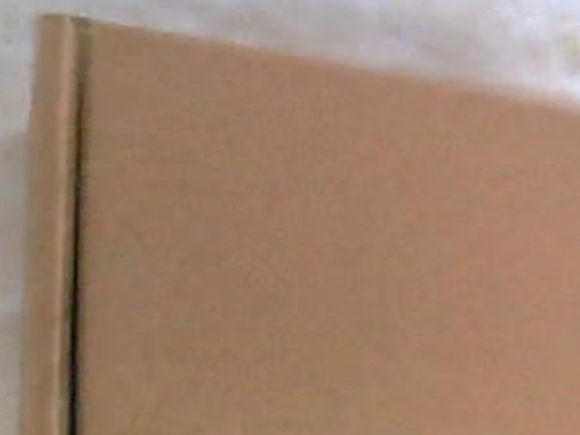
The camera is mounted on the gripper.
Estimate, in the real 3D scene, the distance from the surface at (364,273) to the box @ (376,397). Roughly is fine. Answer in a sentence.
The surface at (364,273) and the box @ (376,397) sit about 2 cm from each other.

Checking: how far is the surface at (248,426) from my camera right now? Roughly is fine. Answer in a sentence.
The image puts the surface at (248,426) at a depth of 13 cm.

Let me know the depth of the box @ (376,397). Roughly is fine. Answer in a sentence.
From the lens, the box @ (376,397) is about 14 cm away.

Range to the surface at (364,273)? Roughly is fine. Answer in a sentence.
In camera coordinates, the surface at (364,273) has a depth of 15 cm.

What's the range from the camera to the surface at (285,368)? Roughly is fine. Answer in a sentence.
The distance between the lens and the surface at (285,368) is 13 cm.

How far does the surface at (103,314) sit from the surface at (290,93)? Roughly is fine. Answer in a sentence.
The distance separating the surface at (290,93) and the surface at (103,314) is roughly 6 cm.

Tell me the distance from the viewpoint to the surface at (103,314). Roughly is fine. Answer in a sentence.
From the lens, the surface at (103,314) is about 12 cm away.

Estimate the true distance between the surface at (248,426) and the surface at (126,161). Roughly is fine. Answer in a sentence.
distance from the surface at (248,426) to the surface at (126,161) is roughly 5 cm

